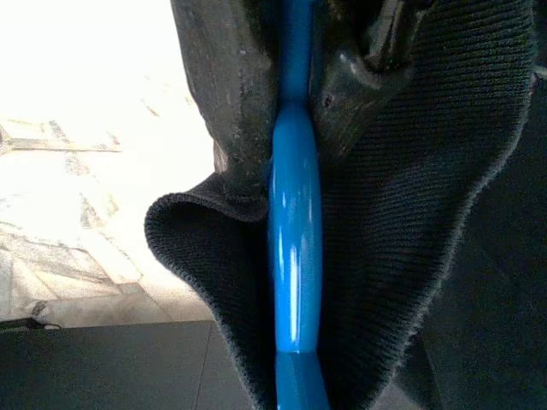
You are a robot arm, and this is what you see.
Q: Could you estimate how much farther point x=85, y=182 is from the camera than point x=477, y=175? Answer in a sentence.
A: Point x=85, y=182 is farther from the camera than point x=477, y=175 by 92.9 centimetres.
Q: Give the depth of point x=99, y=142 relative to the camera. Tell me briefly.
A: The camera is separated from point x=99, y=142 by 91.0 centimetres.
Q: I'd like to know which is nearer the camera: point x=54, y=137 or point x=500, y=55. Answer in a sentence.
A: Out of point x=54, y=137 and point x=500, y=55, closest to the camera is point x=500, y=55.
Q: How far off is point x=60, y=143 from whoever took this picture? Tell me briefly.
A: The scene depth at point x=60, y=143 is 92.0 centimetres.
